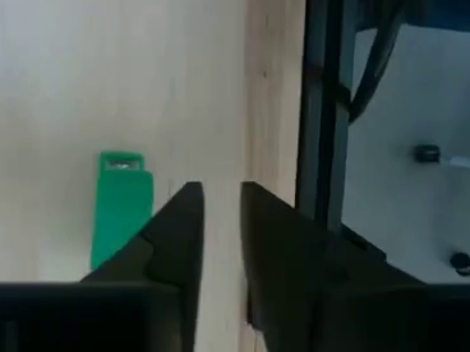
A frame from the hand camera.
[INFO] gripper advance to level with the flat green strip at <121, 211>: 1.7cm
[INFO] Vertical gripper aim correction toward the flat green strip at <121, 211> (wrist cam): down
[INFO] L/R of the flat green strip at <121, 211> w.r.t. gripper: left
